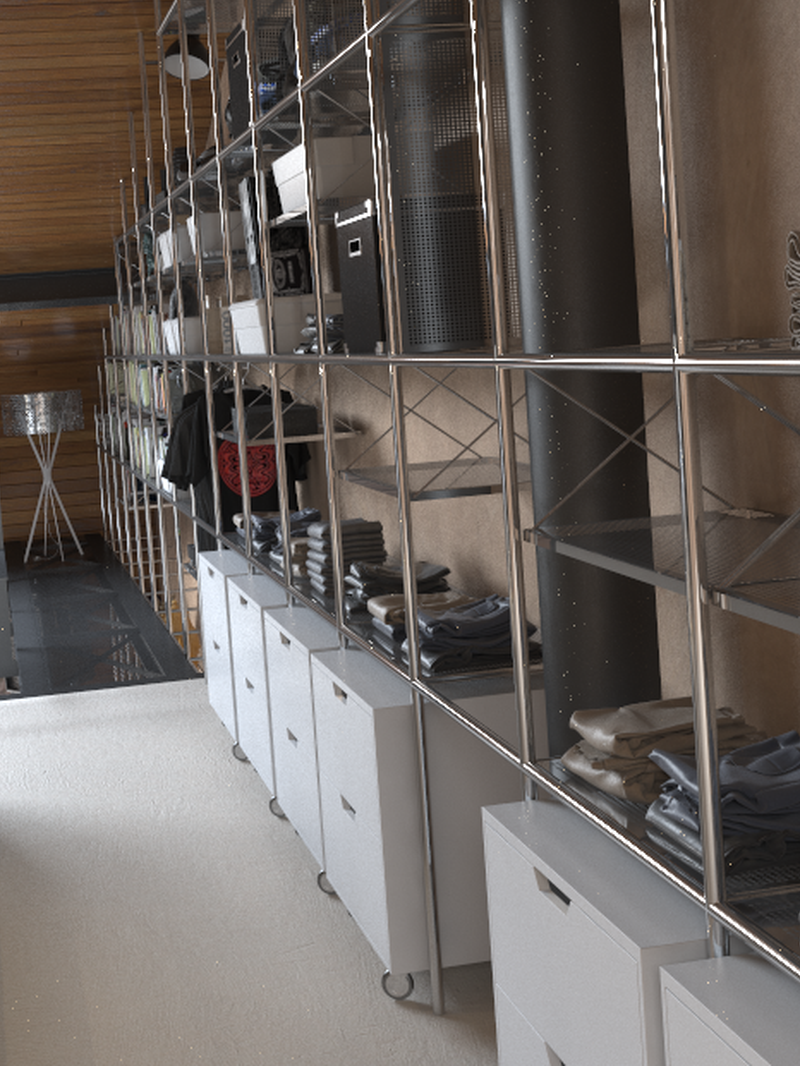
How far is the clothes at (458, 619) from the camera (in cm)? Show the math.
Edge pixels: (419, 630), (510, 611)
Actual size ≈ 17.5 cm
Size in the image = √((510 − 419)² + (630 − 611)²) = 93 px
Focal length ≈ 1520 px
Depth = focal length × actual size / size in the image = 1520 × 17.5 / 93 = 286.0 cm
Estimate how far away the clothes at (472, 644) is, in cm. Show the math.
Edge pixels: (421, 645), (538, 636)
Actual size ≈ 22.2 cm
Size in the image = √((538 − 421)² + (645 − 636)²) = 117 px
Depth = focal length × actual size / size in the image = 1520 × 22.2 / 117 = 288.4 cm
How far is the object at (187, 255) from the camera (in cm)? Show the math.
Edge pixels: (157, 253), (222, 244)
Actual size ≈ 25.2 cm
Size in the image = √((222 − 157)² + (253 − 244)²) = 66 px
Depth = focal length × actual size / size in the image = 1520 × 25.2 / 66 = 580.4 cm
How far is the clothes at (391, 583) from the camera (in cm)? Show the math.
Edge pixels: (346, 585), (446, 580)
Actual size ≈ 22.6 cm
Size in the image = √((446 − 346)² + (585 − 580)²) = 100 px
Depth = focal length × actual size / size in the image = 1520 × 22.6 / 100 = 343.5 cm
